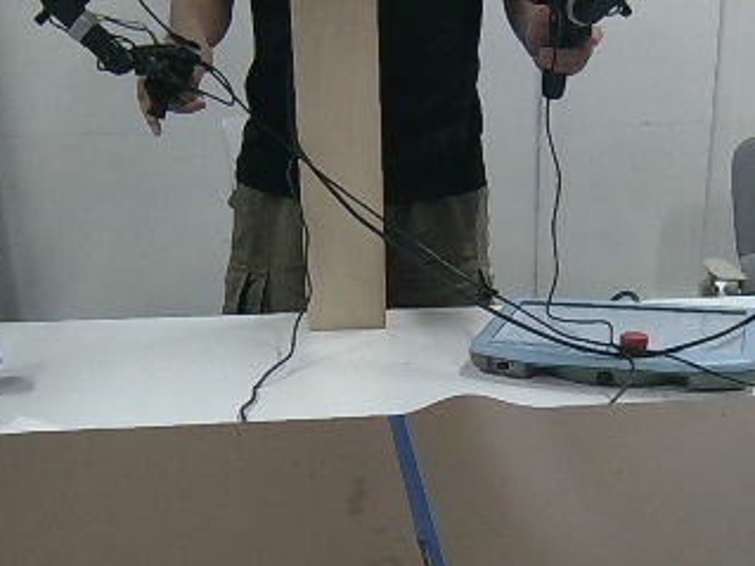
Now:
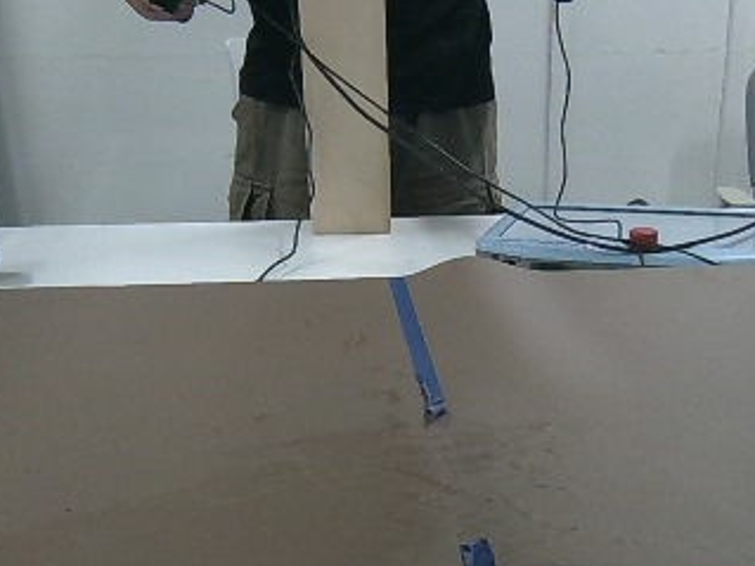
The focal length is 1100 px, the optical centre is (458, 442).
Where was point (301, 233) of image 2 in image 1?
[299, 329]
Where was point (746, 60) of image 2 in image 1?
[731, 134]
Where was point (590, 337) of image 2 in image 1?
[585, 489]
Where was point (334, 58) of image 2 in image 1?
[333, 167]
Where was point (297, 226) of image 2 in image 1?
[294, 321]
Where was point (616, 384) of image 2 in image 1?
[611, 548]
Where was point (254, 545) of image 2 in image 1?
out of view
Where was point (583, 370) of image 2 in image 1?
[579, 531]
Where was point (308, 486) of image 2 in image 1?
out of view
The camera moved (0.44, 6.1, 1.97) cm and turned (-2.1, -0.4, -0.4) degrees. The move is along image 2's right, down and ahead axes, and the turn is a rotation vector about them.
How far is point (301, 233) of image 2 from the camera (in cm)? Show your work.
Same point in image 1: (299, 329)
Lens distortion: small
Without the rotation = (299, 329) rotated by (2.1, 0.4, 0.4) degrees = (307, 287)
Parallax in y = 287 - 233 = 54 px
Pixels from centre = 287 - 442 = -155 px
Depth = (focal length * move down - pixels from centre * move ahead) / parallax = (1100 * 6.1 - (-155) * 1.97) / 54 = (6710 - (-305.35)) / 54 = 7015.35 / 54 = 129.9 cm
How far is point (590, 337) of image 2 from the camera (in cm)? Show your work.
Same point in image 1: (585, 489)
Lens distortion: small
Without the rotation = (585, 489) rotated by (2.1, 0.4, 0.4) degrees = (592, 450)
Parallax in y = 450 - 337 = 113 px
Pixels from centre = 450 - 442 = 8 px
Depth = (focal length * move down - pixels from centre * move ahead) / parallax = (1100 * 6.1 - 8 * 1.97) / 113 = (6710 - 15.76) / 113 = 6694.24 / 113 = 59.2 cm
